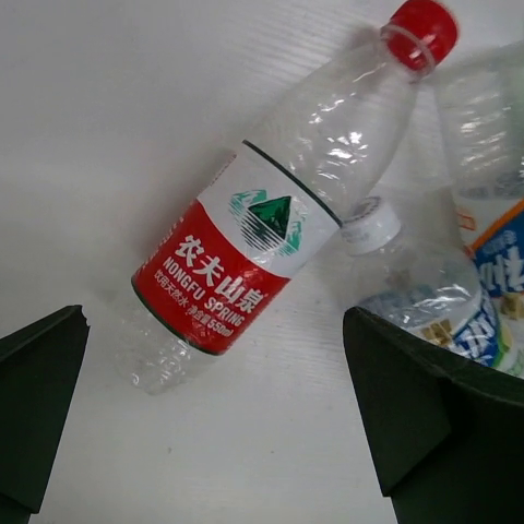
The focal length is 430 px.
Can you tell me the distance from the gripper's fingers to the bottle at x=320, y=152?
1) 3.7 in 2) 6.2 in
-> 1
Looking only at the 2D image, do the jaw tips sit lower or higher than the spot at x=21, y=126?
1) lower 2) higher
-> 1
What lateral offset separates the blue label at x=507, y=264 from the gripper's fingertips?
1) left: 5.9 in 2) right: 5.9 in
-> 2
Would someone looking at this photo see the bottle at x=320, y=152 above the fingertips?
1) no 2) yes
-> 2
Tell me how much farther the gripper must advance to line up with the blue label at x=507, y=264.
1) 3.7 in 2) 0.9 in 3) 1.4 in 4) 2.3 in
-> 4
